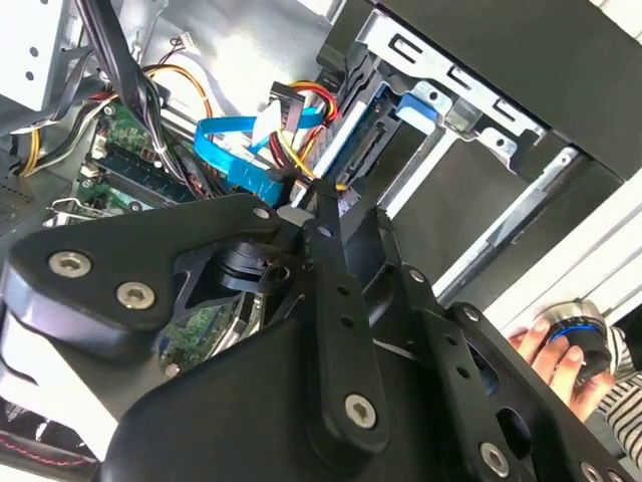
Question: I'm wondering how far point (280, 29) is from point (74, 19).
a) 30.1 centimeters
b) 61.2 centimeters
c) 14.8 centimeters
d) 7.3 centimeters
Answer: c) 14.8 centimeters

Question: depth from camera for point (537, 149)
a) 7.5 centimeters
b) 15.8 centimeters
Answer: b) 15.8 centimeters

Question: Looking at this photo, what's the depth of point (597, 143)?
a) 25.7 centimeters
b) 14.9 centimeters
c) 8.7 centimeters
Answer: b) 14.9 centimeters

Question: How far are point (537, 149) and point (597, 143) from each other?
Answer: 2.0 centimeters

Question: Compute the depth of point (582, 426) in camera coordinates.
a) 18.4 centimeters
b) 78.7 centimeters
c) 8.9 centimeters
d) 38.0 centimeters
Answer: c) 8.9 centimeters

